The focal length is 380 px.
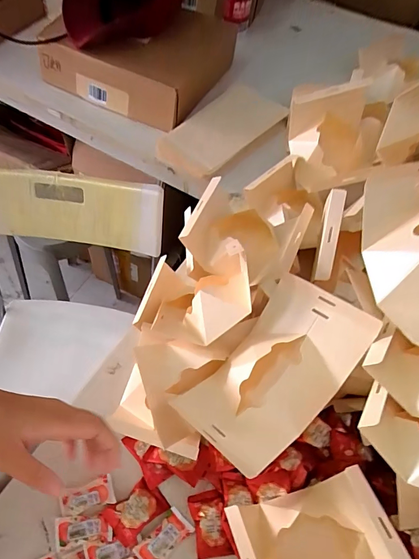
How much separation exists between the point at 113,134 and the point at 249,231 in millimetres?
379

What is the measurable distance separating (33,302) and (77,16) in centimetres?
65.2

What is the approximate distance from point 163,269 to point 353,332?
0.29 m

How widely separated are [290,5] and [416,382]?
1.08m

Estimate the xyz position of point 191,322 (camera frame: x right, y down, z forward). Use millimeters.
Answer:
(-30, 65, 503)

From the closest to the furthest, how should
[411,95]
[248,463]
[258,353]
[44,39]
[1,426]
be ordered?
[1,426] → [248,463] → [258,353] → [411,95] → [44,39]

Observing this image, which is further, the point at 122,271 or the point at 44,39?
the point at 122,271

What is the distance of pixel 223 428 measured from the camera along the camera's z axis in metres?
0.42

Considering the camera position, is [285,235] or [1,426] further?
[285,235]

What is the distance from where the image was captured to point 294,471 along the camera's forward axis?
474 millimetres

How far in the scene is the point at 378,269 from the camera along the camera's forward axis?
47.9 centimetres

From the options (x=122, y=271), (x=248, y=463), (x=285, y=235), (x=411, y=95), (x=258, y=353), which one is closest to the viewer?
(x=248, y=463)

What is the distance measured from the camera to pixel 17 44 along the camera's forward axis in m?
0.84

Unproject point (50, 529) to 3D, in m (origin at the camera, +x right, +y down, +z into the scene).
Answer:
(-0.208, 0.329, 0.410)

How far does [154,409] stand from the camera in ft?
1.39

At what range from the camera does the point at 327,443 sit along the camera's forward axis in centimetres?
50.0

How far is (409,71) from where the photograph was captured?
38.69 inches

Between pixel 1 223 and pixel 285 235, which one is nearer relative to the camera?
pixel 285 235

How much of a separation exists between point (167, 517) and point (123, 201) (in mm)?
555

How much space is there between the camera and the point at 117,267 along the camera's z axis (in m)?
1.29

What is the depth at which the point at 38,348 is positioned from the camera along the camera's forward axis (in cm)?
90.2

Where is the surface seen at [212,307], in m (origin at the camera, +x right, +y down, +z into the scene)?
(-0.002, 0.044, 0.487)

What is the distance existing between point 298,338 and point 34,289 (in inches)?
47.80
